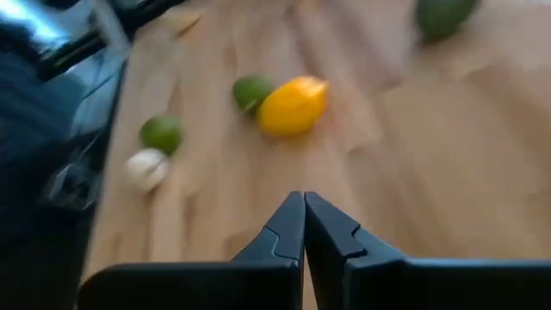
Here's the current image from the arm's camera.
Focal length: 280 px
Tell me how far into the scene the point at (278, 141) sits, measured from the camera. Report lengths in m. 0.300 m
Which has more distance from the camera: the point at (270, 94) or the point at (449, 102)? the point at (270, 94)
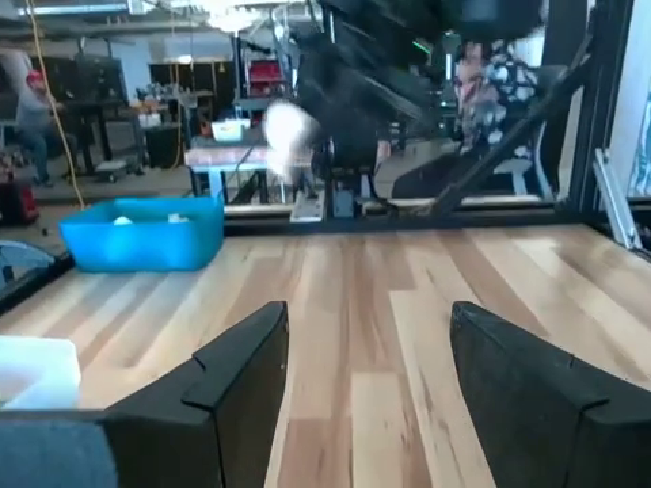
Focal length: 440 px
Tell me how far into the scene the point at (254, 255) sits, measured from the camera. Report lengths in m. 0.587 m
Which has more distance from the camera: the point at (96, 84) or the point at (370, 316)? the point at (96, 84)
